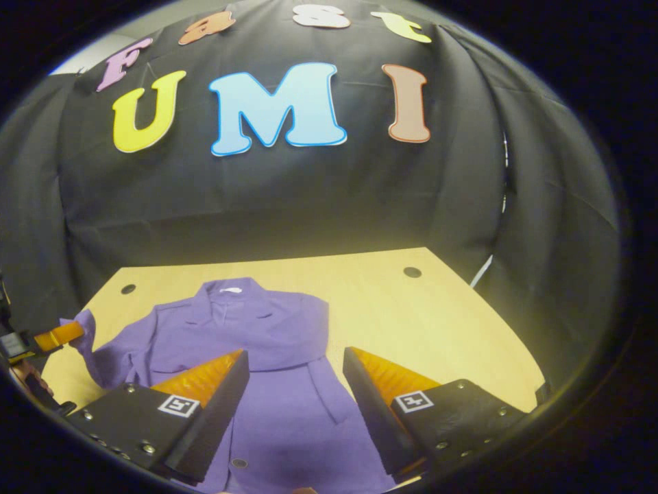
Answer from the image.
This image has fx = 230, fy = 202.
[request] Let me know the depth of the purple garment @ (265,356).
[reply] 30.6 cm
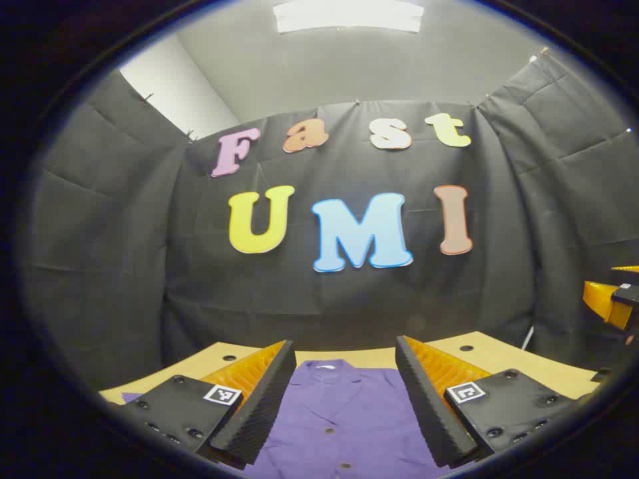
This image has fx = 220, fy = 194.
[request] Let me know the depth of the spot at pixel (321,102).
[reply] 269.9 cm
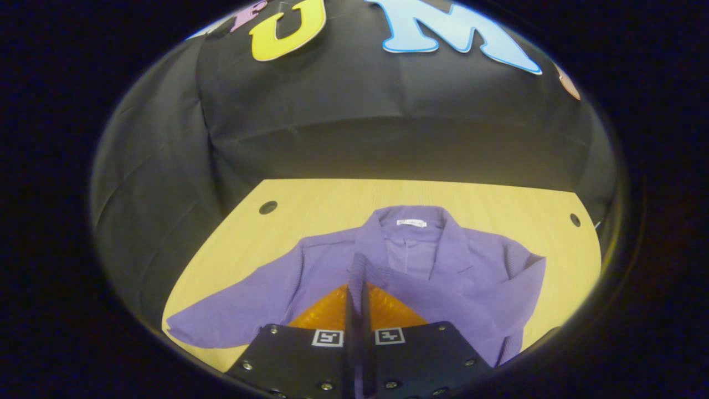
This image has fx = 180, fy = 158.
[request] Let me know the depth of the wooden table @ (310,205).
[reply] 41.8 cm
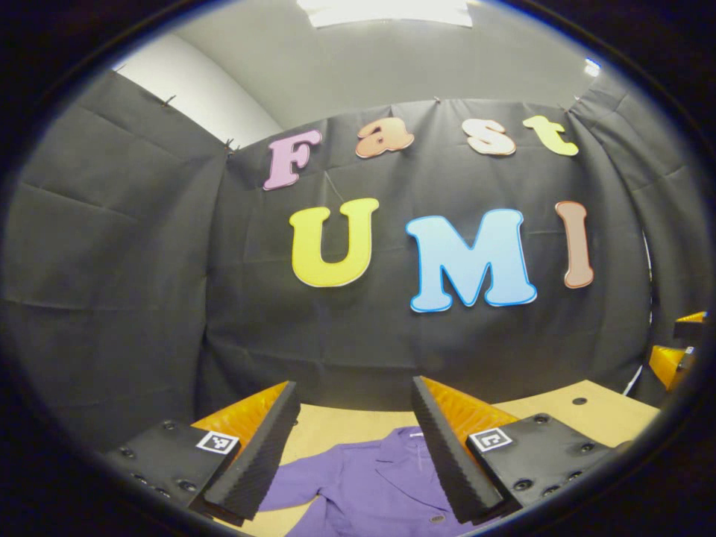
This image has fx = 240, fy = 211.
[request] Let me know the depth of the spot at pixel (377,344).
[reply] 76.3 cm
